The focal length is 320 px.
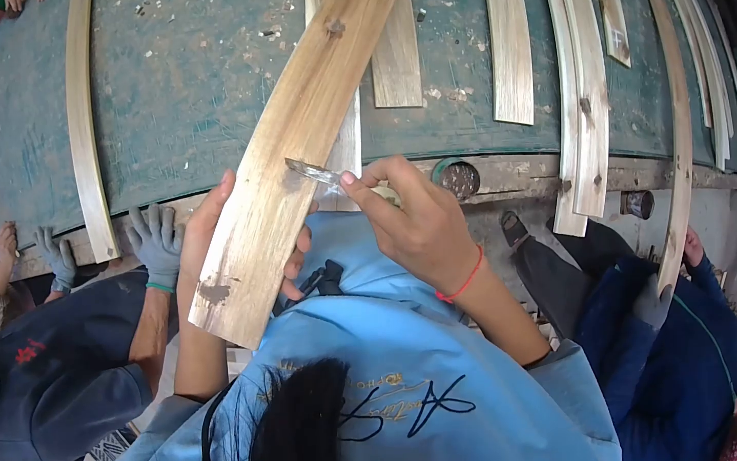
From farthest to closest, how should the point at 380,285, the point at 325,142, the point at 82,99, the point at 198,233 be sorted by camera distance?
the point at 82,99 > the point at 380,285 > the point at 325,142 > the point at 198,233

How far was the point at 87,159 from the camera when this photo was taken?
1.310 ft

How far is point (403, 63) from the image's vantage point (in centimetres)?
42.1

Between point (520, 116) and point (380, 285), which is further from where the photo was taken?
point (520, 116)

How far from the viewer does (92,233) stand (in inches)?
17.01

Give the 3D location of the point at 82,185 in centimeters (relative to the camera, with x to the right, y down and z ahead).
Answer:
(-53.1, -10.4, 41.1)

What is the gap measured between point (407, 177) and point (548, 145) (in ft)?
1.174

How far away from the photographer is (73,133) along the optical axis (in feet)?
1.279

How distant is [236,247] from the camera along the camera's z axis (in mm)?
250

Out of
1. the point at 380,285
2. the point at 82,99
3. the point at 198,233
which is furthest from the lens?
the point at 82,99

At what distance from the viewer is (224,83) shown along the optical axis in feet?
1.428

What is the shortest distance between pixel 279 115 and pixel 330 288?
7.08 inches

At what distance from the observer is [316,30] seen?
267mm

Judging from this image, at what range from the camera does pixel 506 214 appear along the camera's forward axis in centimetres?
135.5

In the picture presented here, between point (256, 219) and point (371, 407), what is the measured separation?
177 millimetres

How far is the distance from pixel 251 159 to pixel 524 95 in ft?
1.388

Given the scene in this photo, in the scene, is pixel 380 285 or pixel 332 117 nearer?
pixel 332 117

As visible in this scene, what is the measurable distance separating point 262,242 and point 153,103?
1.366 ft

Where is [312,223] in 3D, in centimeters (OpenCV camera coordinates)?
(-7.6, -1.0, 43.0)

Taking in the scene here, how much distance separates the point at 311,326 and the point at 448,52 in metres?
0.445

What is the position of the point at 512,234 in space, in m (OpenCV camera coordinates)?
(0.668, 0.005, 1.360)

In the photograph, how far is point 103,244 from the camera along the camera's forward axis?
0.437 metres

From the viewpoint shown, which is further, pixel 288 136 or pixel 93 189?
pixel 93 189
